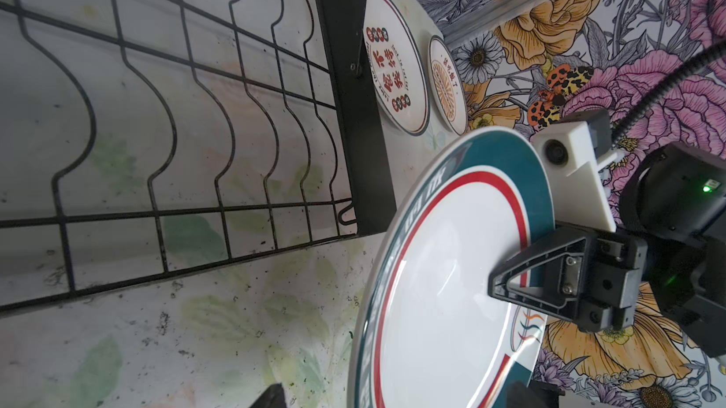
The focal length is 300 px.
Question: Which side of the rack @ x=72, y=244 would you tap to send it toward the middle of the picture, left or right?
Answer: left

Question: If the rack @ x=72, y=244 were pushed directly toward the centre of the photo, which way would it move in the image, left or right?
Answer: right

